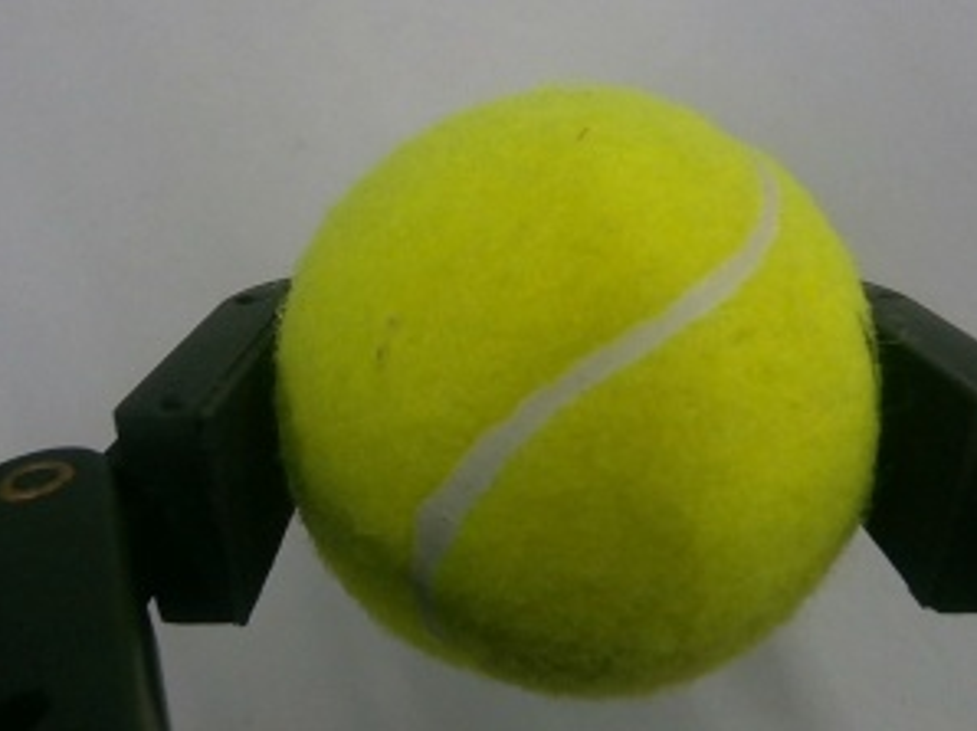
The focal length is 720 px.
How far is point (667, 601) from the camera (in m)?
0.064
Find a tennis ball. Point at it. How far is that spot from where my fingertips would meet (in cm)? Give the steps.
Where the fingertips would meet: pixel (563, 378), depth ≈ 11.2 cm
Tennis ball: pixel (578, 378), depth ≈ 6.3 cm
Ahead = object depth - fingertip depth = 6.3 - 11.2 = -4.9 cm
Right of the fingertips ≈ -0.2 cm
Down from the fingertips ≈ -0.3 cm
Distance = √(ahead² + right² + down²) = √((-4.9)² + (-0.2)² + (-0.3)²) = 4.9 cm
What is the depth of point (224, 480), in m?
0.072
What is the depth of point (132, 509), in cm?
7.2
